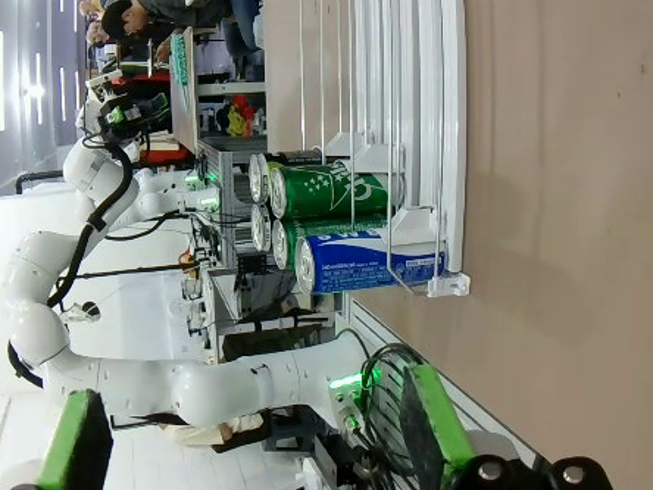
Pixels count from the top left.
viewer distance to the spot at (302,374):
103 cm
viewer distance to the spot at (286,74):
93 cm
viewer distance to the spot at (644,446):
29 cm
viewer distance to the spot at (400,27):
52 cm
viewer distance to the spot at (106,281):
387 cm
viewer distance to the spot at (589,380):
34 cm
